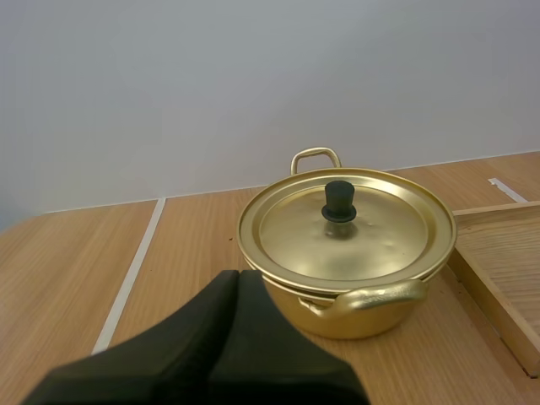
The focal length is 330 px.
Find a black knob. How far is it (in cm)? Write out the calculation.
Location: (340, 211)
Edge pixels: (339, 180), (339, 222)
Apparent size = 222 − 180 = 42 px
True size ≈ 3.3 cm
Distance from the camera = focal length × true size / apparent size = 330 × 3.3 / 42 = 25.9 cm
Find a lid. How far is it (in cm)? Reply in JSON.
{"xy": [338, 229], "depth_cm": 25.0}
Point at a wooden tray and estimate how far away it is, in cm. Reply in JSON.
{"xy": [495, 257], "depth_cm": 29.8}
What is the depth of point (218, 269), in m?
0.34
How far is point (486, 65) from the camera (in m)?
0.41
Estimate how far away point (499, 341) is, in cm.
24.0
